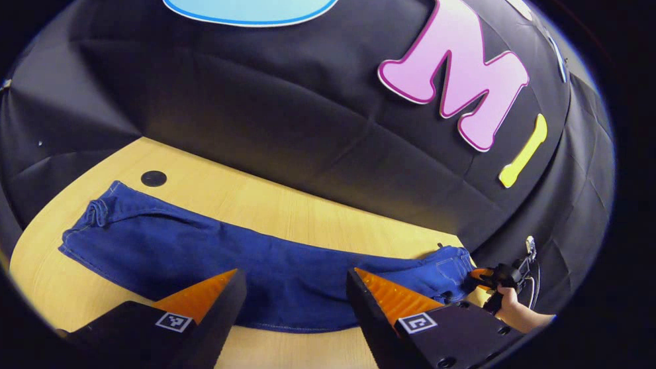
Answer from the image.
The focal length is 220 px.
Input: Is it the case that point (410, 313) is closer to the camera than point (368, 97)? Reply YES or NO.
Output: YES
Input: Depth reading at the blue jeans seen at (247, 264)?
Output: 28.1 centimetres
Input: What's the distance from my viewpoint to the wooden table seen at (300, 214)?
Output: 44.9 centimetres
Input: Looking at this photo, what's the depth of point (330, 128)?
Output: 35.6 centimetres
